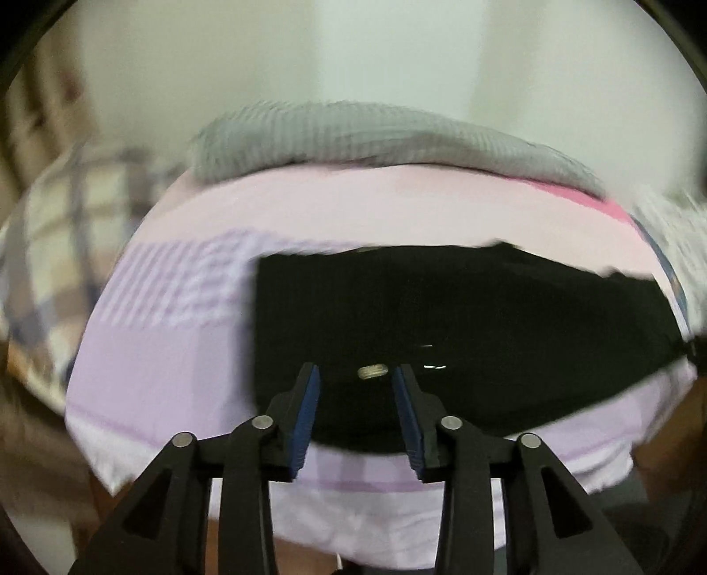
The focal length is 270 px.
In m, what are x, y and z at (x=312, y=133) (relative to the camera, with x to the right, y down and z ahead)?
(-0.065, -0.261, 0.373)

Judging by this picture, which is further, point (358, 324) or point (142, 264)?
point (142, 264)

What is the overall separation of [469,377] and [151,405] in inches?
11.64

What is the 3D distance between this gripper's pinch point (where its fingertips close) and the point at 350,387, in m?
0.075

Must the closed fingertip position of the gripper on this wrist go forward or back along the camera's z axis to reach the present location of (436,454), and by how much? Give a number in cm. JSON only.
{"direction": "back", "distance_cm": 6.6}

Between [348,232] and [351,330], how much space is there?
0.156 metres

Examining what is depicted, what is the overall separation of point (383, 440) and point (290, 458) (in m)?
0.144

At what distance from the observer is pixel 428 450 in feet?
0.217

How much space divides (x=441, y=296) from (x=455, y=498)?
0.204 metres

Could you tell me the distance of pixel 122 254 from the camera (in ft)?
1.004

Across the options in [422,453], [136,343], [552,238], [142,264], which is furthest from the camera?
[552,238]

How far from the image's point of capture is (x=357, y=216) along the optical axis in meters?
0.352

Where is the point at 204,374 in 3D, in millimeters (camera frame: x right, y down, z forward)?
(-135, 69, 215)

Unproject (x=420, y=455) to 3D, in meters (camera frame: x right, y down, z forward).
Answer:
(0.019, 0.044, 0.066)

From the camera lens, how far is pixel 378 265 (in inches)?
10.04

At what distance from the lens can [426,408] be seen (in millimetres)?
84

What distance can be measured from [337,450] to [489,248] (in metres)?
0.279

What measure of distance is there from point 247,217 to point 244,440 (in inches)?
13.35

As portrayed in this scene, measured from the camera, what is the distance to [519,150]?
0.427 m

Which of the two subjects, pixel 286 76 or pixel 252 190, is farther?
pixel 286 76

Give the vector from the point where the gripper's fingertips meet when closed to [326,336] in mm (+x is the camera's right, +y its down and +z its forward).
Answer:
(-22, -3, 89)

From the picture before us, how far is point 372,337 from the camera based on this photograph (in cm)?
22.0

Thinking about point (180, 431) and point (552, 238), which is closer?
point (180, 431)

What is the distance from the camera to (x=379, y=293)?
23.7 centimetres

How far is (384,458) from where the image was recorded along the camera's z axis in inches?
7.22

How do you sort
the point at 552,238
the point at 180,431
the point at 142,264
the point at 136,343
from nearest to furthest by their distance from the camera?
the point at 180,431, the point at 136,343, the point at 142,264, the point at 552,238

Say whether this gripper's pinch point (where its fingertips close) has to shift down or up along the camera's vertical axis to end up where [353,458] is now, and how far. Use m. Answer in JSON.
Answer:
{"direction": "down", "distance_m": 0.089}
